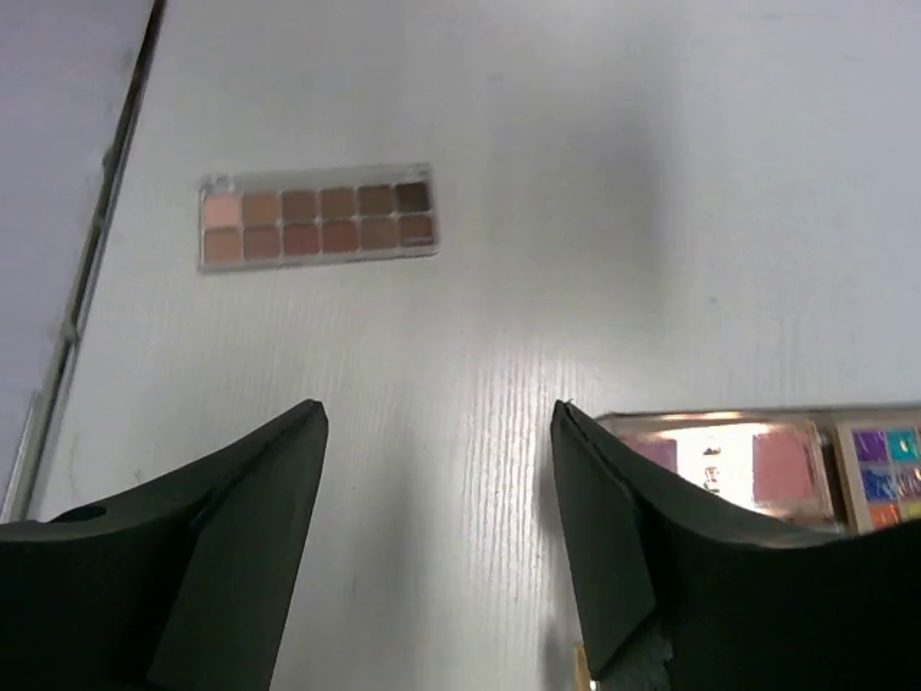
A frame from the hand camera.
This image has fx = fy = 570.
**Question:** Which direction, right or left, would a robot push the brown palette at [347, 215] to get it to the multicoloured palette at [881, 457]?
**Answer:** right

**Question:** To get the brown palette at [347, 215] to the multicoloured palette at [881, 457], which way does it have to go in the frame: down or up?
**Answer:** down

